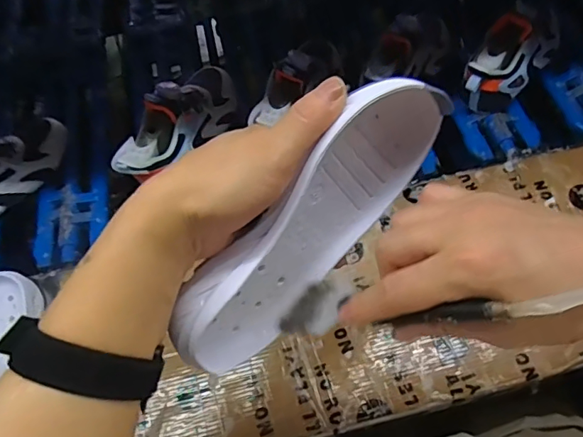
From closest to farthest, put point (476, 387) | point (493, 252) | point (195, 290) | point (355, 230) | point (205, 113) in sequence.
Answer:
1. point (493, 252)
2. point (195, 290)
3. point (355, 230)
4. point (476, 387)
5. point (205, 113)

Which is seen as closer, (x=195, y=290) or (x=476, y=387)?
(x=195, y=290)

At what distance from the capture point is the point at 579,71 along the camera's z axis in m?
0.627

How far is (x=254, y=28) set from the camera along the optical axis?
0.711 m

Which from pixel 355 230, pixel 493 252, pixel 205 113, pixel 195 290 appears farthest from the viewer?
pixel 205 113

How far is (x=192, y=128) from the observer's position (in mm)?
591

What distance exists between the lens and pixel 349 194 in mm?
332

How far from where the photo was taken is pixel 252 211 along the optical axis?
0.279 meters

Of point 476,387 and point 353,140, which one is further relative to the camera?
point 476,387

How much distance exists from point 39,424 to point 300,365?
0.284 metres

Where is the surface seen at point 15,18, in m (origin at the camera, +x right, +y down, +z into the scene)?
(-0.422, -0.306, 0.776)

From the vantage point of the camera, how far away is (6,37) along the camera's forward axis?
0.766 meters

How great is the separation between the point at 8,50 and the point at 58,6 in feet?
0.333

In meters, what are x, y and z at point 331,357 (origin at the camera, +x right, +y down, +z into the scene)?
(0.039, 0.135, 0.477)

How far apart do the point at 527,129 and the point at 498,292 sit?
460mm

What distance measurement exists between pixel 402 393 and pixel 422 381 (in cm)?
2.2

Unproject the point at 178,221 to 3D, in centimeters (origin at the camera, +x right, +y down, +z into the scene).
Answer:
(-5.9, 0.2, 26.2)

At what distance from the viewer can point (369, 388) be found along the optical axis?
0.459m

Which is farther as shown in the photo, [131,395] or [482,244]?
[131,395]

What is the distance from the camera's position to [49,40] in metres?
0.757

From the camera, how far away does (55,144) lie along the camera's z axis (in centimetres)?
64.1

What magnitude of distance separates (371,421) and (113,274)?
30.1 cm

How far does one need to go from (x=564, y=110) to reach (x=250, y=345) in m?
0.526
